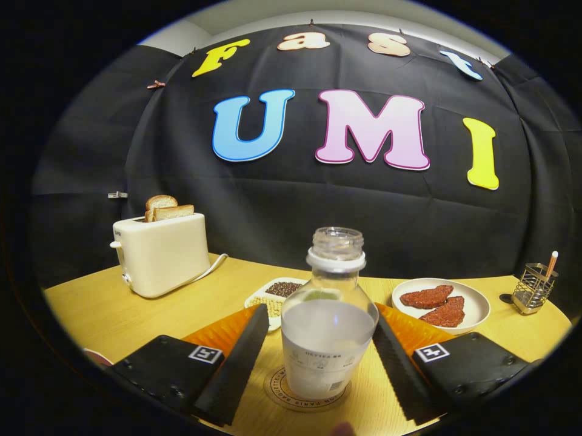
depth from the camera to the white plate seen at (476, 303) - 21.1 cm.
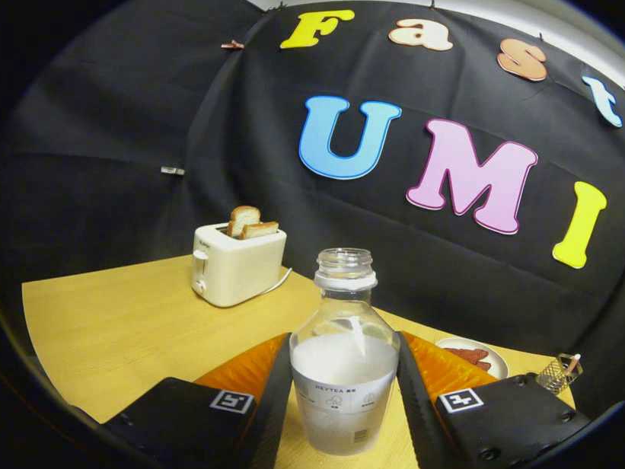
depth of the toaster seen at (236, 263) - 46.4 cm.
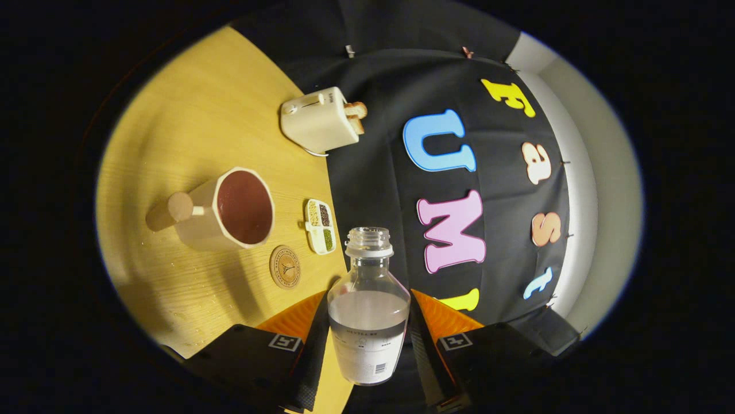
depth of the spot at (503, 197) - 68.6 cm.
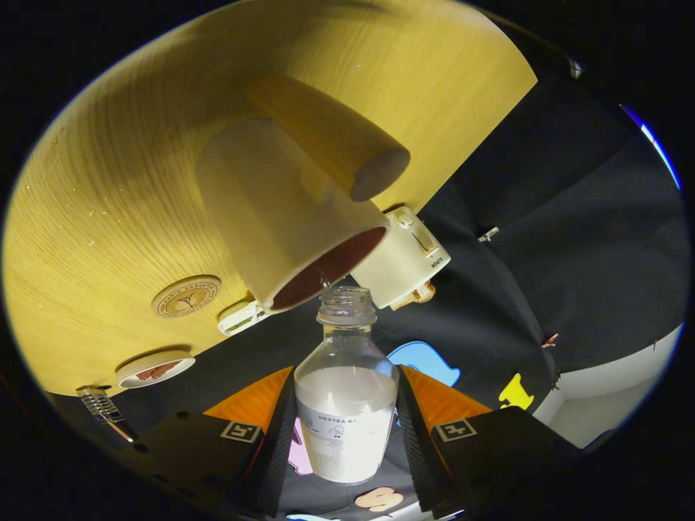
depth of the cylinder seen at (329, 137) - 5.6 cm.
